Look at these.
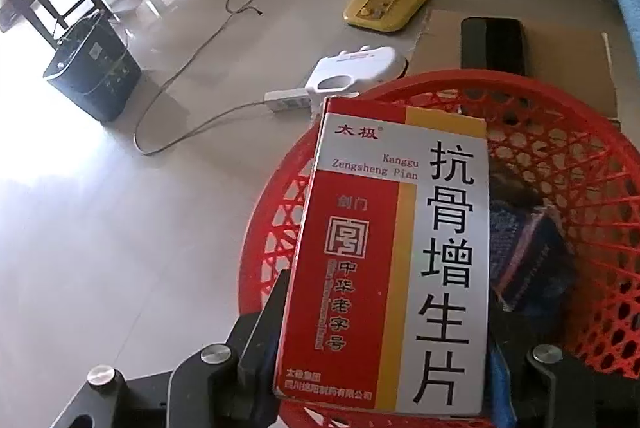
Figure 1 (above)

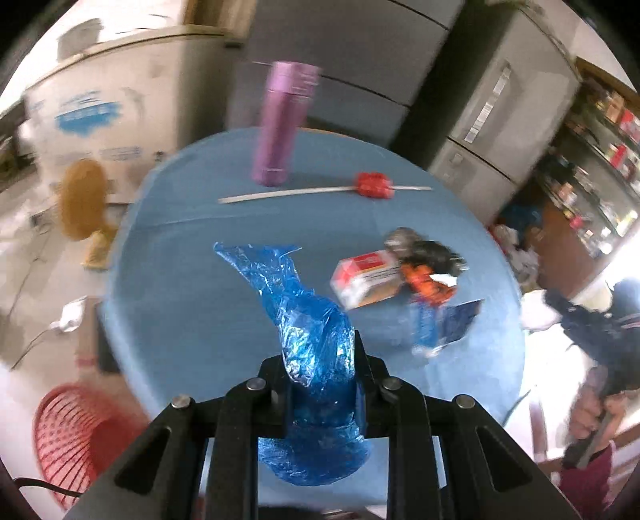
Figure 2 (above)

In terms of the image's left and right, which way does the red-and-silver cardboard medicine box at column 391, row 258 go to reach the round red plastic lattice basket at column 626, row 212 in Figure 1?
right
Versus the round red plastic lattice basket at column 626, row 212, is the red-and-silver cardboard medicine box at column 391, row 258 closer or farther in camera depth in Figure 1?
closer
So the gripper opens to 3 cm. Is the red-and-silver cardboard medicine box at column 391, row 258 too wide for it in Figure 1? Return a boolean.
true
